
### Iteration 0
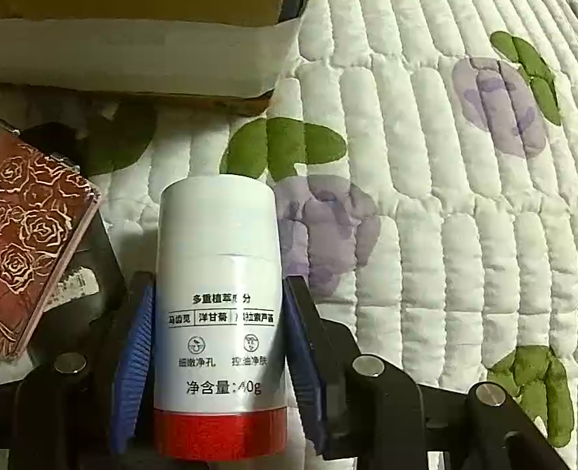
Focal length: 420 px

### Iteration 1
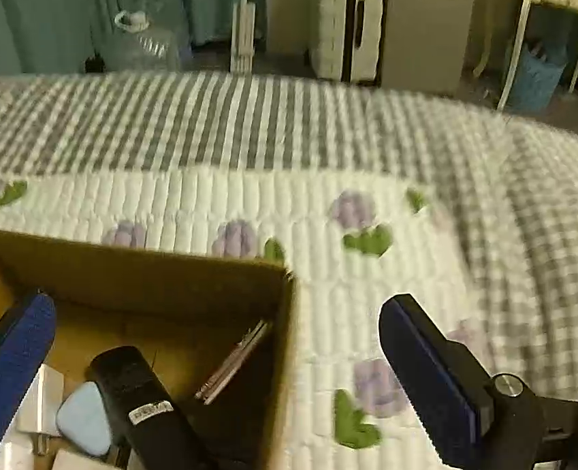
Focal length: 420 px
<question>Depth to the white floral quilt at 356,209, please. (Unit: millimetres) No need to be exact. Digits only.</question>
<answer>383</answer>
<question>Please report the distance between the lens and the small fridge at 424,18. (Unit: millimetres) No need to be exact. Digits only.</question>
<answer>1541</answer>
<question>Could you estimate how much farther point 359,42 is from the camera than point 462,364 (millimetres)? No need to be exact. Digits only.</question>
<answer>1524</answer>
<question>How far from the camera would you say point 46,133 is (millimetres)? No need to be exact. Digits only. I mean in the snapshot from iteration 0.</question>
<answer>144</answer>
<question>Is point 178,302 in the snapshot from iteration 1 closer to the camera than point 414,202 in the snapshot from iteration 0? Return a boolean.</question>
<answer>false</answer>
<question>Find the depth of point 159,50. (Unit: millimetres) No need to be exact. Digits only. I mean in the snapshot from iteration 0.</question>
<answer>106</answer>
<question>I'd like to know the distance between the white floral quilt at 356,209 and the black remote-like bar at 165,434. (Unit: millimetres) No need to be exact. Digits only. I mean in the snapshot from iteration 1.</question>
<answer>250</answer>
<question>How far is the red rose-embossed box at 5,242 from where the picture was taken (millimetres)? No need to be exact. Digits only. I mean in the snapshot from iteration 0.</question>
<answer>110</answer>
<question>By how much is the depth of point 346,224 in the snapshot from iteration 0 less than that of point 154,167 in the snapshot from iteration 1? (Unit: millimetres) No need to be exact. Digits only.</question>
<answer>266</answer>
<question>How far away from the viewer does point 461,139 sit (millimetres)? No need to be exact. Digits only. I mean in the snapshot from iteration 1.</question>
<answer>448</answer>
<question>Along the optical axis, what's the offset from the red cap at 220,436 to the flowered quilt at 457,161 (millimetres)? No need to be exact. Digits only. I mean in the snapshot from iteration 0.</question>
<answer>54</answer>
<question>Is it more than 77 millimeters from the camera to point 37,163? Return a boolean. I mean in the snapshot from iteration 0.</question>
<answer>true</answer>
